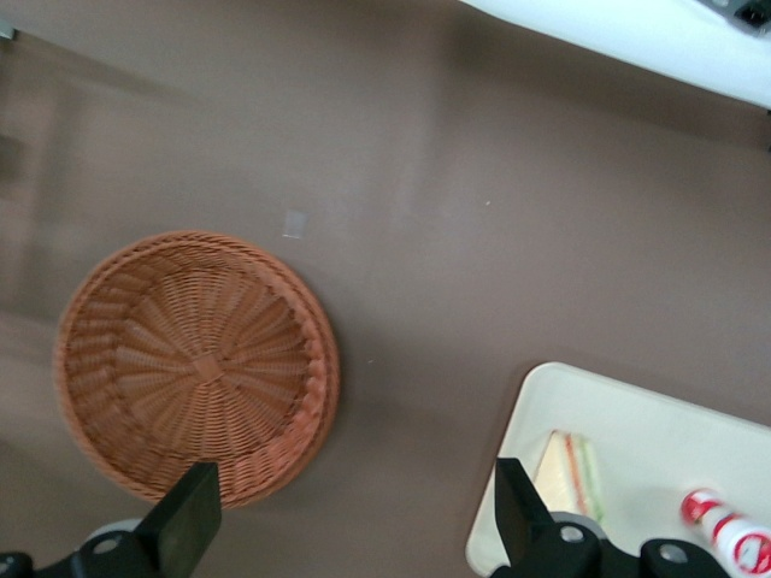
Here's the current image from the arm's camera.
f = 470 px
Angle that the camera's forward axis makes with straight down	3°
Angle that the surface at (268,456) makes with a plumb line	34°
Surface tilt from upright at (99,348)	35°
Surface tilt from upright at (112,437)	28°
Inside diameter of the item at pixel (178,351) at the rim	27.4 cm
